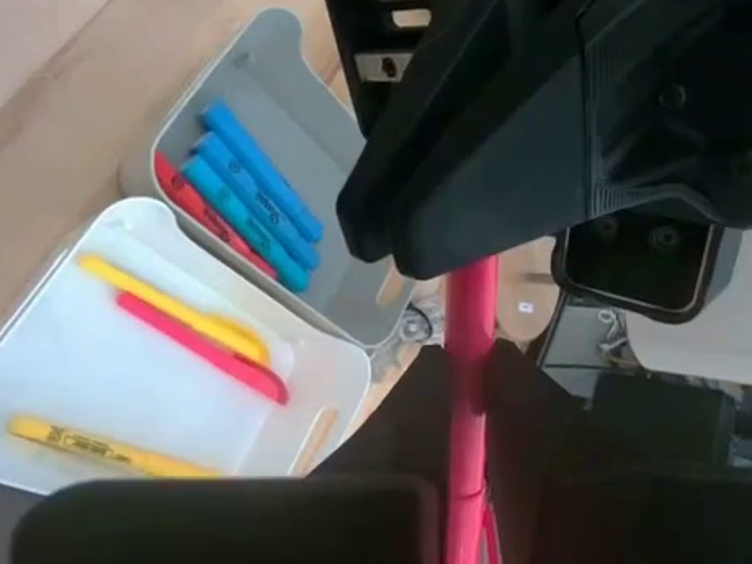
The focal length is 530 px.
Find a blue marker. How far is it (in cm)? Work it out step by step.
Position in the image: (221, 123)
Edges: (208, 106), (321, 235)
Size in pixels = sqrt((321 - 208)^2 + (235 - 106)^2) = 171 px
True size: about 11.8 cm
Distance = focal length * true size / size in pixels = 530 * 11.8 / 171 = 36.6 cm
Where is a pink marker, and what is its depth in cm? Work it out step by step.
Position in the image: (236, 365)
Edges: (118, 294), (288, 396)
Size in pixels = sqrt((288 - 118)^2 + (396 - 294)^2) = 198 px
True size: about 13.6 cm
Distance = focal length * true size / size in pixels = 530 * 13.6 / 198 = 36.4 cm
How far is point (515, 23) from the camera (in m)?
0.11
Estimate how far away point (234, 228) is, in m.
0.35
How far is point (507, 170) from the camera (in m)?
0.09
